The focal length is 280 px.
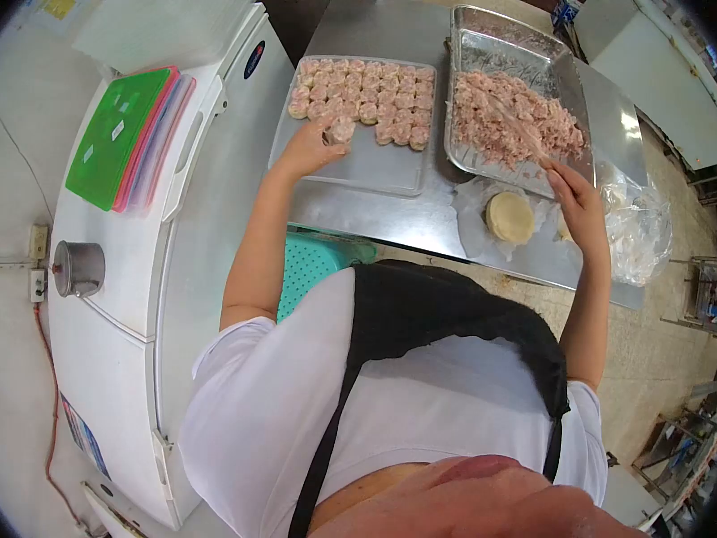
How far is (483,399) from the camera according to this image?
0.589ft

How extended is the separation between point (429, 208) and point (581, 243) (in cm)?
29.5

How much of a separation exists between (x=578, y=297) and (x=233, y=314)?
47.2 cm

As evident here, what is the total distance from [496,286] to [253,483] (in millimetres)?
1406

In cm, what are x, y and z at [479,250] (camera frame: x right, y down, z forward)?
(22.8, -3.6, 48.5)

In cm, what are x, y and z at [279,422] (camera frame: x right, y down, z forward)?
(-5.2, 10.3, 15.9)

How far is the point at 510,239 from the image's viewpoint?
0.45 meters

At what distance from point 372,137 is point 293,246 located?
0.40 m

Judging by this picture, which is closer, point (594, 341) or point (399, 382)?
point (399, 382)

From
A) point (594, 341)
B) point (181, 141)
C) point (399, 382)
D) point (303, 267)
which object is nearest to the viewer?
point (399, 382)

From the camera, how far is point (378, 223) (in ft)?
1.68

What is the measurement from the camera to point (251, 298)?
34.7 cm

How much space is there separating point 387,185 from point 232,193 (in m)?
0.39

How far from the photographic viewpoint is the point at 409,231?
0.51 meters

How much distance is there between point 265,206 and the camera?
0.35 m

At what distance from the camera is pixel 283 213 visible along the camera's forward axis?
36.6 cm

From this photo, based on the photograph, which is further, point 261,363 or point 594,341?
point 594,341

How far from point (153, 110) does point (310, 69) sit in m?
0.34

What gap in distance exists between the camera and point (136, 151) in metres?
0.34

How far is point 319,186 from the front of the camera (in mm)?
514

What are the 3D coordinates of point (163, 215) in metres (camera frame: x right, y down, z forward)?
(-0.364, -0.102, 0.415)

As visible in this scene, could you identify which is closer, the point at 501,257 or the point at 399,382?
the point at 399,382

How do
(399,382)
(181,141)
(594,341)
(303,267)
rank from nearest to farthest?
(399,382)
(594,341)
(181,141)
(303,267)
